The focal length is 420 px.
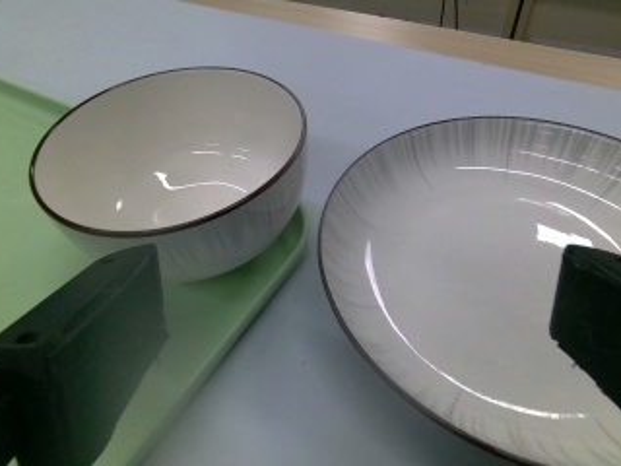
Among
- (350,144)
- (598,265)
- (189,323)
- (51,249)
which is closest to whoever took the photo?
(598,265)

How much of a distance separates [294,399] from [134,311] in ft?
0.352

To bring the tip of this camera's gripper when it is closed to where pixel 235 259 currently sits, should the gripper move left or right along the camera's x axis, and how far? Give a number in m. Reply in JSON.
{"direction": "left", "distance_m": 0.041}

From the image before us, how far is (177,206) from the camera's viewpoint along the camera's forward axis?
0.757ft

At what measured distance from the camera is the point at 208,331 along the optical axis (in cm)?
18.6

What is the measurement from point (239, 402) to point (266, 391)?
0.037 ft

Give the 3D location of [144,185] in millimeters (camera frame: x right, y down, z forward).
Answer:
(-88, -25, 225)

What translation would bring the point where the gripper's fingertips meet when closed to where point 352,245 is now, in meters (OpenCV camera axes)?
(0.008, 0.000, 0.086)

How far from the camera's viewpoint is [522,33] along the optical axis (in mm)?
1321

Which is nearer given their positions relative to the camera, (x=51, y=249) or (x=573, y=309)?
(x=573, y=309)

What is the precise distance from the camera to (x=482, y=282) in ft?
0.637

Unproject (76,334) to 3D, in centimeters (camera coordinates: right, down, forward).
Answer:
(-3.4, 1.5, 6.2)

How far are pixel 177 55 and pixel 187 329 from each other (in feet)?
0.945

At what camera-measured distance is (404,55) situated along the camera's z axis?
0.353m

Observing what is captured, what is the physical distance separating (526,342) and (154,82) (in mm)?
215

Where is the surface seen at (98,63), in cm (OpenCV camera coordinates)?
(-19.2, -15.3, 38.2)

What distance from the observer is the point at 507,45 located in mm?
404

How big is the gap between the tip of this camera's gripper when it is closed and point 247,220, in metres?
0.056

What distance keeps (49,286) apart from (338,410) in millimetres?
152

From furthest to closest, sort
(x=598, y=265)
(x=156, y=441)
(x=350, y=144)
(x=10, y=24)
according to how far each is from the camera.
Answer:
(x=10, y=24) > (x=350, y=144) > (x=156, y=441) > (x=598, y=265)

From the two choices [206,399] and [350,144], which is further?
[350,144]

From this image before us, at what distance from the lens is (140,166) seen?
0.224 m

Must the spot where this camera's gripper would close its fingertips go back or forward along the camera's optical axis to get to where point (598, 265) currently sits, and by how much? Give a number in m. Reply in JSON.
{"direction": "back", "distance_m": 0.034}

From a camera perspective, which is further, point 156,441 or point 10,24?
point 10,24

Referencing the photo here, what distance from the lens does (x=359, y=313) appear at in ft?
0.576

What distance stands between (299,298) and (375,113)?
0.519 ft

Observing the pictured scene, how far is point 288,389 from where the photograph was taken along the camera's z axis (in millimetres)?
170
